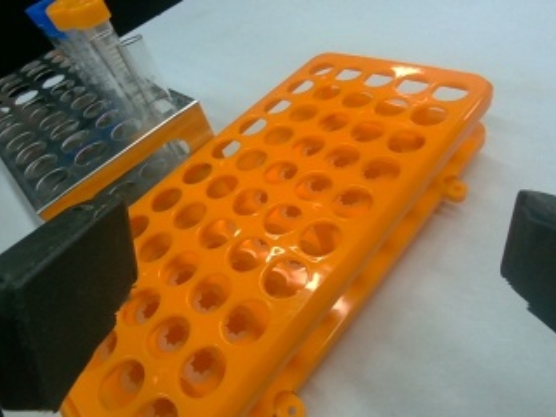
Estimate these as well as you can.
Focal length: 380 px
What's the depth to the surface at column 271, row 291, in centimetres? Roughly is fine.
15cm
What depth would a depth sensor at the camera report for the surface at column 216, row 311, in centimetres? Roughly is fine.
15cm
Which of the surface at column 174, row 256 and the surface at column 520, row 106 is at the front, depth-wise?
The surface at column 174, row 256
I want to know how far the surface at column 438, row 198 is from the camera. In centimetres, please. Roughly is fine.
19cm
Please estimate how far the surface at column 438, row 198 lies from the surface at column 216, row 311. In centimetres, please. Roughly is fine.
12cm
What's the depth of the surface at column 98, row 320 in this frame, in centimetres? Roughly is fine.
8cm
